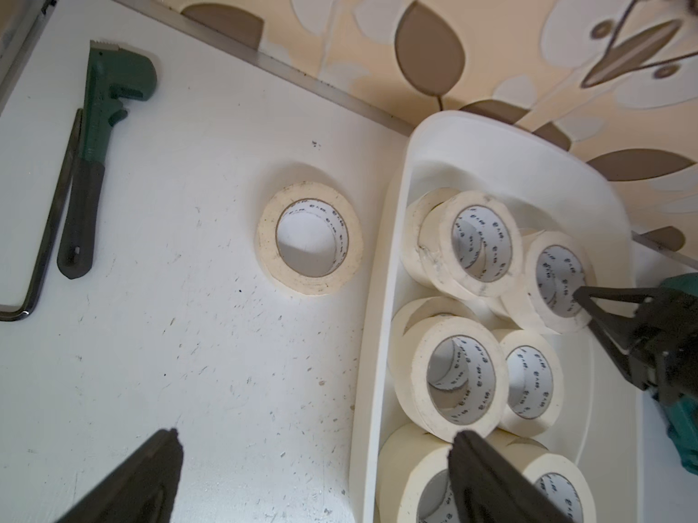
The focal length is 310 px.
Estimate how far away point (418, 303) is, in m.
0.346
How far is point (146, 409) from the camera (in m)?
0.288
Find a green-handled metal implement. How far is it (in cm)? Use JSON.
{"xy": [122, 75], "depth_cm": 30.8}
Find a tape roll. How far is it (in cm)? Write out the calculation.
Location: (304, 202)
Edges: (261, 216), (361, 261)
Apparent span = sqrt((361 - 261)^2 + (261 - 216)^2) = 110 px
Real span ≈ 11.3 cm
Depth = focal length * real span / apparent span = 310 * 11.3 / 110 = 31.8 cm
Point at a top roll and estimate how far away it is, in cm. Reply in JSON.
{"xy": [469, 234], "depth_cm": 37.7}
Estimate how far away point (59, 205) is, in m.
0.290
